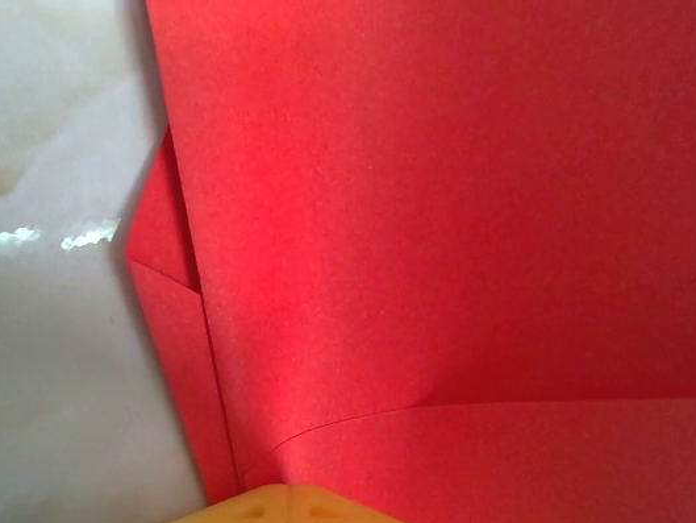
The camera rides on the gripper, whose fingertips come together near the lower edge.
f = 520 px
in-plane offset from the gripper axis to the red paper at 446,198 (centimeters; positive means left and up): (-3, 5)
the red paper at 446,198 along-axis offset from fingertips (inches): 1
